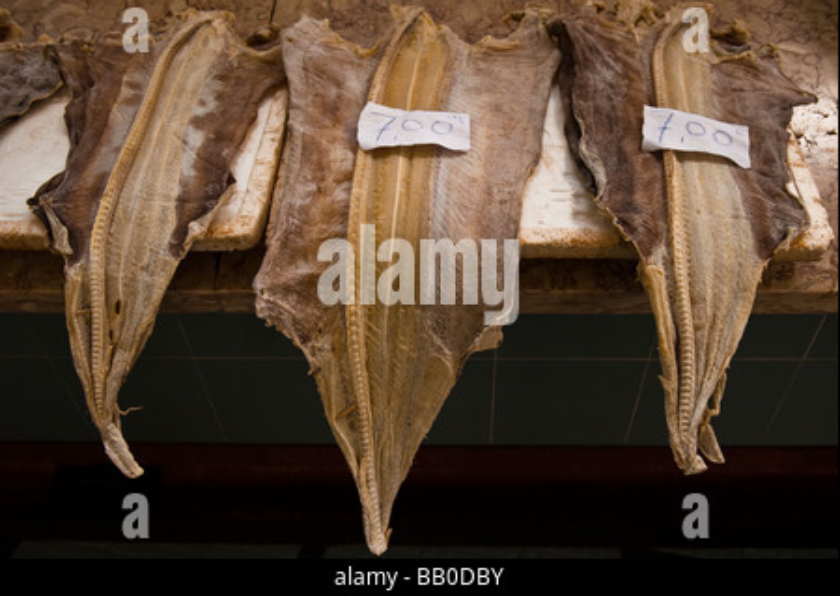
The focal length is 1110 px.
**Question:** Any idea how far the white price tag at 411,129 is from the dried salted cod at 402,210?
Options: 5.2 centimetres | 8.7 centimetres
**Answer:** 8.7 centimetres

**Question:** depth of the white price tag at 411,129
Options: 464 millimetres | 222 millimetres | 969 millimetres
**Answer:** 969 millimetres

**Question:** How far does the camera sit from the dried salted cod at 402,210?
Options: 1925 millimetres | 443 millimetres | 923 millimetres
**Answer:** 923 millimetres

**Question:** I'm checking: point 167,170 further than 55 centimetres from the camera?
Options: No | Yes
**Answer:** Yes

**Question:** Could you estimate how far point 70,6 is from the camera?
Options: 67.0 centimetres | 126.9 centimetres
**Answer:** 126.9 centimetres

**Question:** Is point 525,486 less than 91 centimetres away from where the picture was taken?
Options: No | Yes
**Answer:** No

